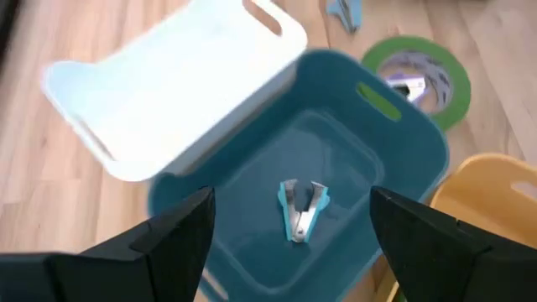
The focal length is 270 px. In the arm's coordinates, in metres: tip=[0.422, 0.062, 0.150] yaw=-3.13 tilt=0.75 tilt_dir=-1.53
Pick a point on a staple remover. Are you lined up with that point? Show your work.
Staple remover: at (304, 221)
Spot straight below the gripper: (286, 240)
Gap right in the picture ≈ 0.017 m
Gap up in the picture ≈ 0.015 m
Picture right, in the arm's axes = (cos(yaw), sin(yaw)) = (cos(-3.13), sin(-3.13)) = (-1.000, -0.012)
Picture up, in the arm's axes = (-sin(yaw), cos(yaw)) = (0.012, -1.000)
Move = gap right × picture right + gap up × picture up = 0.017 × (-1.000, -0.012) + 0.015 × (0.012, -1.000) = (-0.017, -0.015) m
New position = tip + move = (0.422, 0.062) + (-0.017, -0.015) = (0.405, 0.047) m
Distance to move = √((-0.017)² + (-0.015)²) = 0.023 m
Lined up (within 0.02 m)? 0.023 ≥ 0.02, so no
